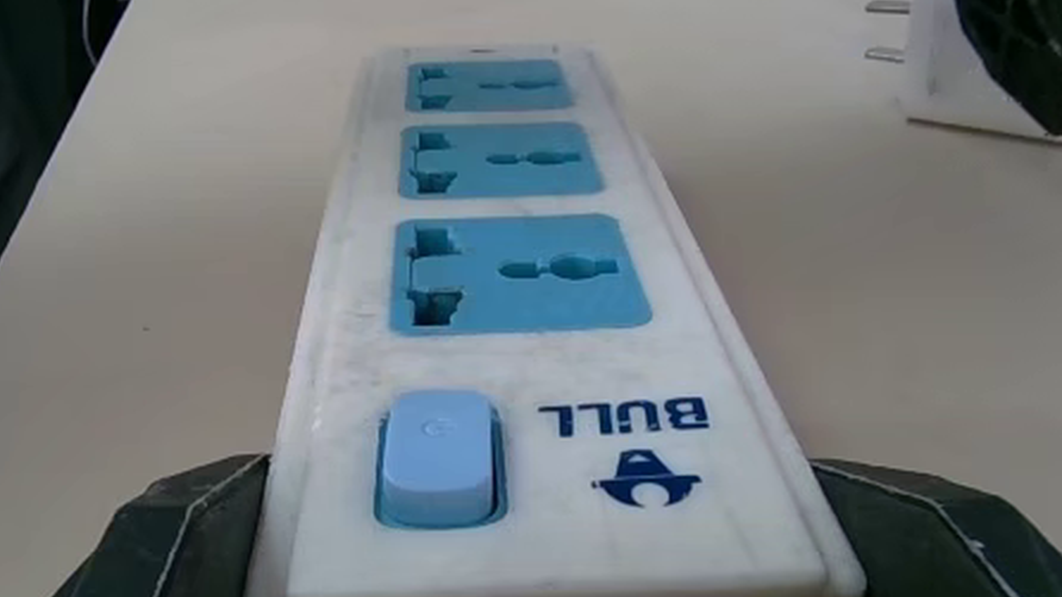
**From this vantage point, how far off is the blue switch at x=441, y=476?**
About 8.5 cm.

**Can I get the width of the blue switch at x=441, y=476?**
About 1.1 cm.

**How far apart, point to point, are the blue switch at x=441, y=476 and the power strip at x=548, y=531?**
About 1.1 cm.

